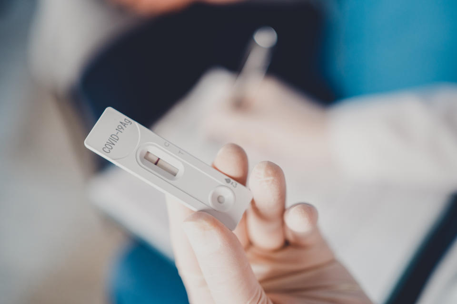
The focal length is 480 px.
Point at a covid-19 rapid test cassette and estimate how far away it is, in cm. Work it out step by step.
Pixel: (167, 167)
Edges: (94, 126), (243, 211)
Apparent size = √((243 - 94)² + (211 - 126)²) = 172 px
Actual size ≈ 6.8 cm
Distance from the camera = focal length × actual size / apparent size = 480 × 6.8 / 172 = 19.0 cm
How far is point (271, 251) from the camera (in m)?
0.221
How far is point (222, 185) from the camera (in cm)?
19.3
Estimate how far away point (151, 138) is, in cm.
19.1
